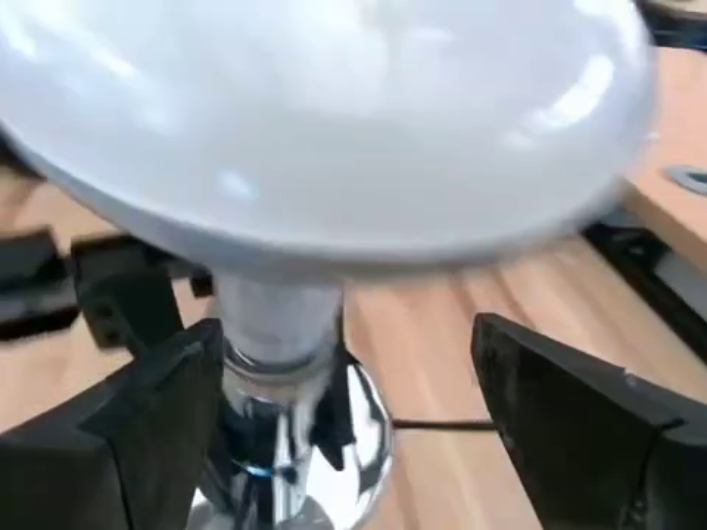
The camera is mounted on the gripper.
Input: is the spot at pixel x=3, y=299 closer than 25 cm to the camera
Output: Yes
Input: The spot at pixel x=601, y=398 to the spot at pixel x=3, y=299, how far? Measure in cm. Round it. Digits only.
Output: 18
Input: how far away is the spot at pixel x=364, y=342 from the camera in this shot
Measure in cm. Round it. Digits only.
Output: 40
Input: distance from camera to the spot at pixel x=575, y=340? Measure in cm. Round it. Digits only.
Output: 44
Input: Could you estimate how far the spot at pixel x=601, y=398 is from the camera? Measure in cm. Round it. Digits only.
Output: 7
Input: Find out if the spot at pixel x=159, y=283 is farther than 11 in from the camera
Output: No
